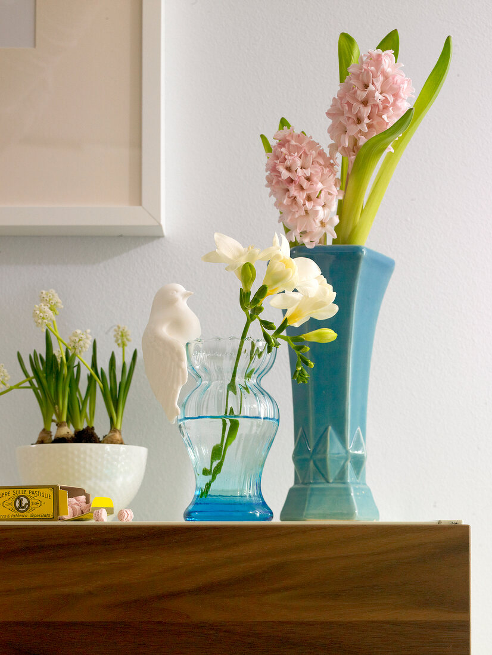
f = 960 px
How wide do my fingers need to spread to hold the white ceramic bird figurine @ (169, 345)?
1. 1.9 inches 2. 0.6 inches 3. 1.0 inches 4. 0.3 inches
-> 1
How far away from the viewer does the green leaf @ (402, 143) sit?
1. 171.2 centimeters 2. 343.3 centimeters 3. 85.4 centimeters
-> 3
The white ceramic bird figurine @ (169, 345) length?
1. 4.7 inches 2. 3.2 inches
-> 1
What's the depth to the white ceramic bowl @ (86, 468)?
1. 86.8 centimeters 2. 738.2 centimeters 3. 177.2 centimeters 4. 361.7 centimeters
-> 1
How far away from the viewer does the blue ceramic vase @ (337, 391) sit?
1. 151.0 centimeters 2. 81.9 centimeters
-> 2
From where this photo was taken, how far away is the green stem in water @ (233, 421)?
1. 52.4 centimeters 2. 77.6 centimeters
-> 2
